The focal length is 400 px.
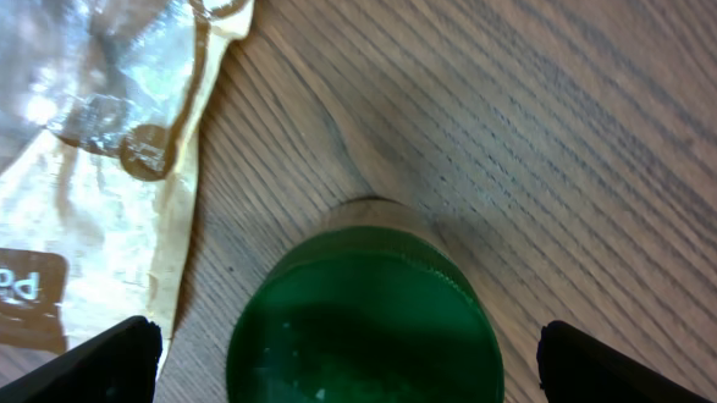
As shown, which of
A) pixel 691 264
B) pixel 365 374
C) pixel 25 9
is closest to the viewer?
pixel 365 374

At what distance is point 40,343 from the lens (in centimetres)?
18.2

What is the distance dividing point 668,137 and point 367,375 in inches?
6.33

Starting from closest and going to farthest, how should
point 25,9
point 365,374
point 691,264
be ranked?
point 365,374 → point 25,9 → point 691,264

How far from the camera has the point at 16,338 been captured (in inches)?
7.05

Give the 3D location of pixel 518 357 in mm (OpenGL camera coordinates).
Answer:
(72, -70, -178)

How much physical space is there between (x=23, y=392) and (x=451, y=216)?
0.479 ft

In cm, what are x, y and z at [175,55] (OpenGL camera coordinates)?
(-7.2, 5.7, -15.4)

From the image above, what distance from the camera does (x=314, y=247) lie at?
3.90 inches

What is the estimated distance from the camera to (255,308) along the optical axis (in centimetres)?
9.2

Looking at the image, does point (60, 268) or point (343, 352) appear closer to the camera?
point (343, 352)

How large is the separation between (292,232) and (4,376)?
0.166m

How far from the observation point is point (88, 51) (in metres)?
0.146

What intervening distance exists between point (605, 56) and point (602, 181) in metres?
0.051

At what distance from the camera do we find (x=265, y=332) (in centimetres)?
9.1

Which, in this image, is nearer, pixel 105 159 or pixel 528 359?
pixel 105 159

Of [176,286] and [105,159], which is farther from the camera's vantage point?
[176,286]

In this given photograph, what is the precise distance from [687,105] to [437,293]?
0.150 metres

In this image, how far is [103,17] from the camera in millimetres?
145

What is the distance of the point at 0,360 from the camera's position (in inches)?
7.70

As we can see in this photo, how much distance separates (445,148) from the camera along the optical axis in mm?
169

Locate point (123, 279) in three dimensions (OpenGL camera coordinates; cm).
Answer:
(-10.0, -3.3, -16.8)

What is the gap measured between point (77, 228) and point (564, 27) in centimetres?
21.4
